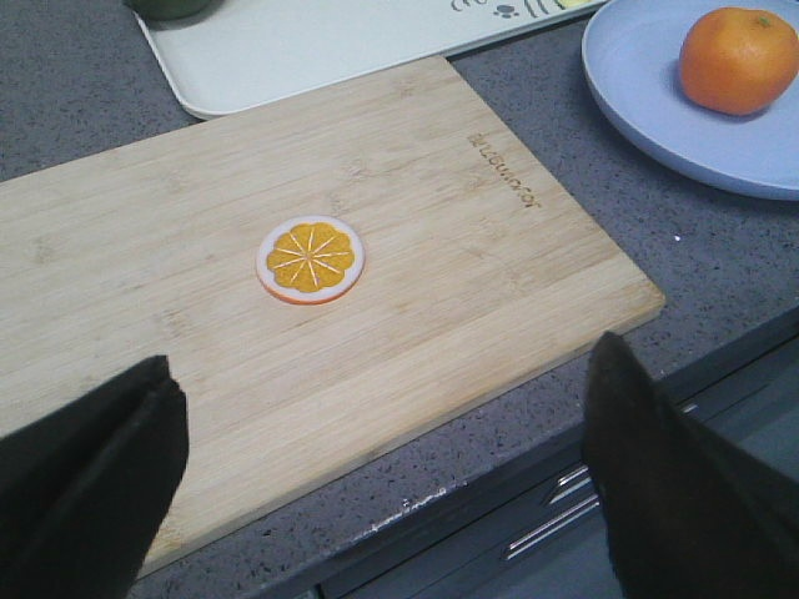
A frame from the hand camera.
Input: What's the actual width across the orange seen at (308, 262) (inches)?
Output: 2 in
